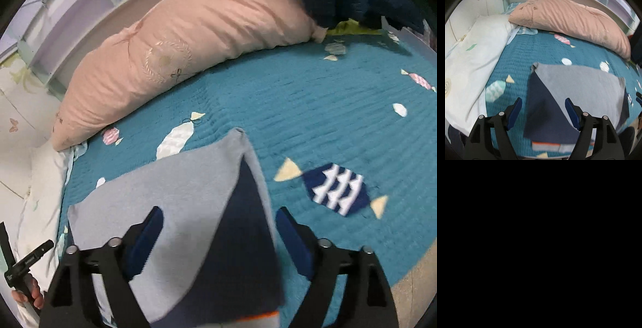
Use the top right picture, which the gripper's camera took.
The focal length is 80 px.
1. How far into the scene is the teal quilted bedspread at x=537, y=51, counting from the camera? Tell me briefly.
I'd estimate 29.6 centimetres.
2. Estimate how far from the lens the spot at x=592, y=112 is. Tell me briefly.
I'd say 17.8 centimetres.
3. i need the depth for the spot at x=486, y=56
Tell me briefly.
Roughly 20.5 centimetres.
4. Compared with the spot at x=498, y=59, is the spot at x=557, y=118 farther from the camera? (yes/no)
No
5. Is the separation between the spot at x=538, y=86 and the camera under 40 centimetres? (yes/no)
Yes
